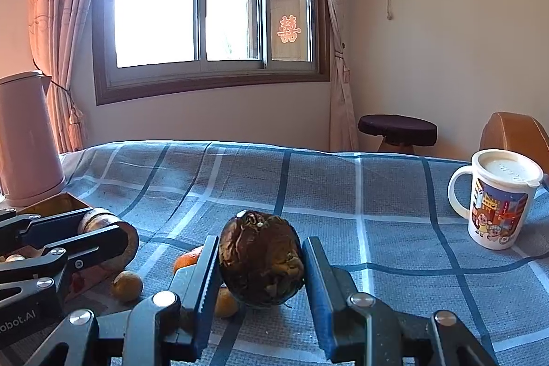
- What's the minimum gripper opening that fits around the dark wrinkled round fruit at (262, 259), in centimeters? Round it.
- roughly 3 cm
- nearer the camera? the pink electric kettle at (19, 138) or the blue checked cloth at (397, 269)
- the blue checked cloth
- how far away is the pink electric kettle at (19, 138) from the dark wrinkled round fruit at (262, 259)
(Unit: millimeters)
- roughly 498 mm
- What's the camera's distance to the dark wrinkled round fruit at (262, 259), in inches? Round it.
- roughly 4 in
